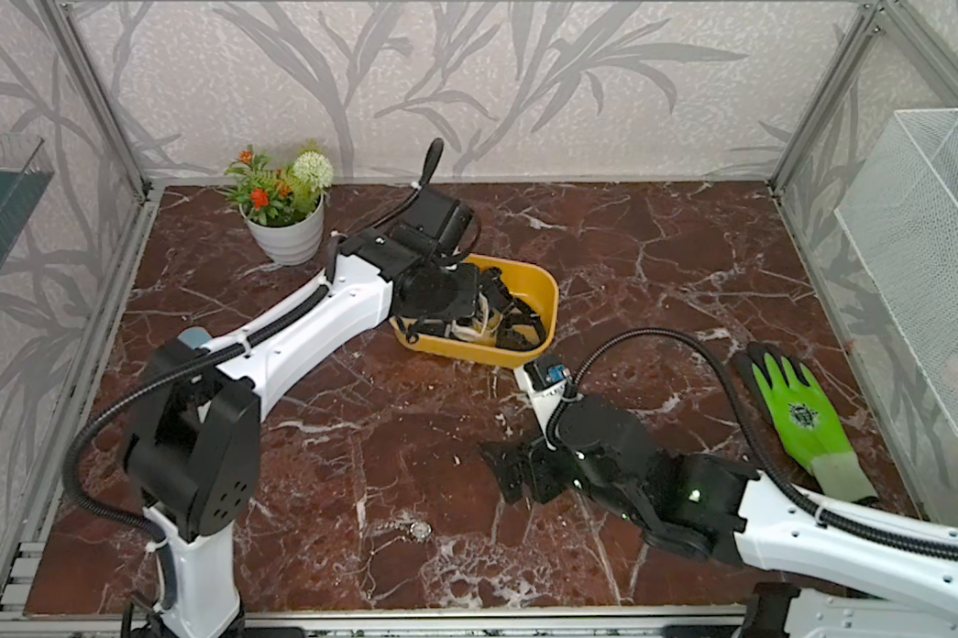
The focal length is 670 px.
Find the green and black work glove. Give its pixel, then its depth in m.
(802, 413), 0.923 m
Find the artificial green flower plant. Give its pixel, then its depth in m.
(270, 194), 1.005 m
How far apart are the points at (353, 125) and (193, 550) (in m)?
0.794
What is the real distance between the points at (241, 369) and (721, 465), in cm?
41.1
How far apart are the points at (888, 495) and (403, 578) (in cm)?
63.4
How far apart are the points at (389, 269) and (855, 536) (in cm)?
42.1
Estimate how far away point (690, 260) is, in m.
1.116
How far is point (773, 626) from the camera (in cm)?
65.1
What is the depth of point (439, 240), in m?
0.709
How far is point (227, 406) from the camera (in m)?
0.471
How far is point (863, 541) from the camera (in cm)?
48.7
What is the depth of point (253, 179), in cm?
99.3
